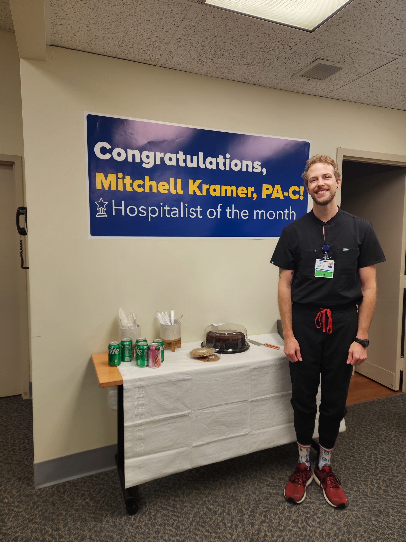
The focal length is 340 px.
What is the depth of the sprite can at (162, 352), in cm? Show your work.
Edge pixels: (154, 339), (163, 361)
Actual size parallel to the image plane ~ 13.6 cm
Size in pixels = sqrt((163 - 154)**2 + (361 - 339)**2) = 24 px
Distance from the camera = focal length * actual size / size in pixels = 340 * 13.6 / 24 = 192.7 cm
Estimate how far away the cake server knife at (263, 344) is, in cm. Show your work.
Edge pixels: (248, 341), (279, 348)
Actual size parallel to the image plane ~ 21.8 cm
Size in pixels = sqrt((279 - 248)**2 + (348 - 341)**2) = 32 px
Distance from the camera = focal length * actual size / size in pixels = 340 * 21.8 / 32 = 231.6 cm
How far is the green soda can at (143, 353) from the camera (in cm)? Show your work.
Edge pixels: (142, 341), (142, 367)
Actual size parallel to the image plane ~ 14.1 cm
Size in pixels = 367 - 341 = 26 px
Distance from the camera = focal length * actual size / size in pixels = 340 * 14.1 / 26 = 184.4 cm
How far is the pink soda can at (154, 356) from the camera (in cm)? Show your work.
Edge pixels: (154, 343), (154, 367)
Actual size parallel to the image plane ~ 13.6 cm
Size in pixels = 367 - 343 = 24 px
Distance from the camera = focal length * actual size / size in pixels = 340 * 13.6 / 24 = 192.7 cm
